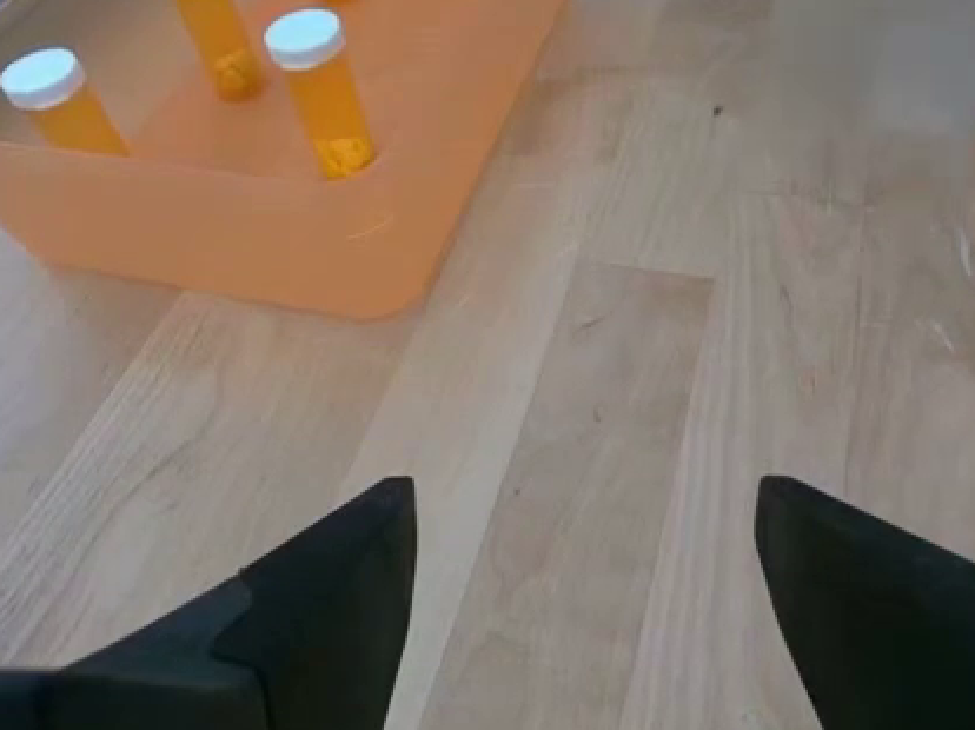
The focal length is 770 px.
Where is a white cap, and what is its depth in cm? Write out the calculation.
Position in the image: (304, 36)
Edge pixels: (272, 55), (339, 21)
Size in pixels = sqrt((339 - 272)**2 + (55 - 21)**2) = 75 px
Real size ~ 2.6 cm
Depth = focal length * real size / size in pixels = 770 * 2.6 / 75 = 26.7 cm
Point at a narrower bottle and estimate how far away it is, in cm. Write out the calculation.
Position in the image: (41, 81)
Edge pixels: (36, 127), (93, 94)
Size in pixels = sqrt((93 - 36)**2 + (127 - 94)**2) = 66 px
Real size ~ 2.2 cm
Depth = focal length * real size / size in pixels = 770 * 2.2 / 66 = 25.7 cm
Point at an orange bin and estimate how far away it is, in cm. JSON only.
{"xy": [210, 213], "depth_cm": 22.8}
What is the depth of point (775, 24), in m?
0.338
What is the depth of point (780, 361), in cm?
23.7
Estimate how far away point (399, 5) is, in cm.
37.9
